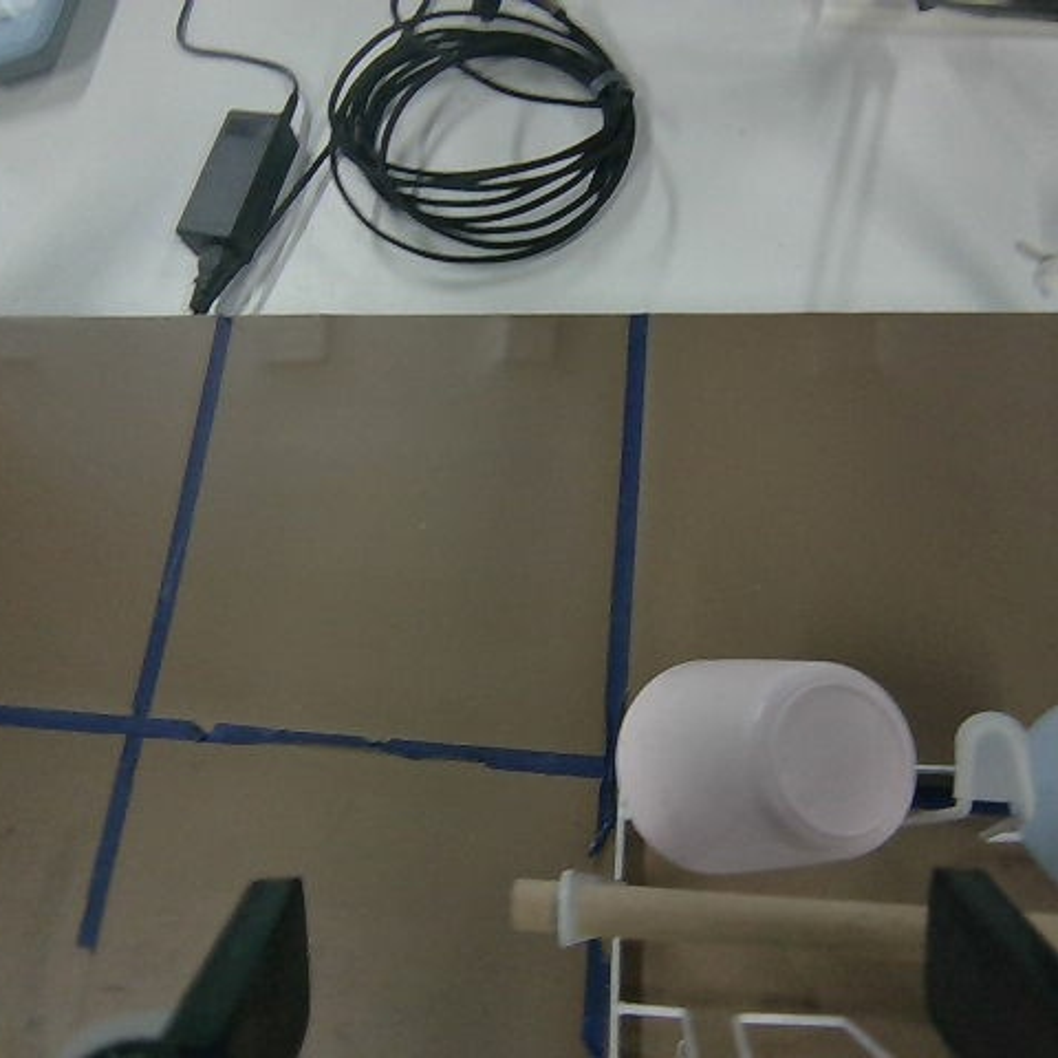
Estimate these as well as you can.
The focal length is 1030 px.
### Suppose someone rolled the pink cup directly at the power brick at (234, 210). Would it head toward the right or left of the photo?
left

### If y counts upward from the bottom of the image, does max(y of the pink cup, y of the power brick at (234, 210)) equal the y of the pink cup?
no

### If the power brick at (234, 210) started tipping sideways toward the pink cup, which side of the power brick at (234, 210), left or right as the camera sees it, would need a brace?
right

### If the lens is focused on the power brick at (234, 210), should I tell the photographer to turn the focus nearer or farther to sharpen the pink cup?
nearer

### If the picture were flipped upside down, would the pink cup be below the power brick at (234, 210)?
no

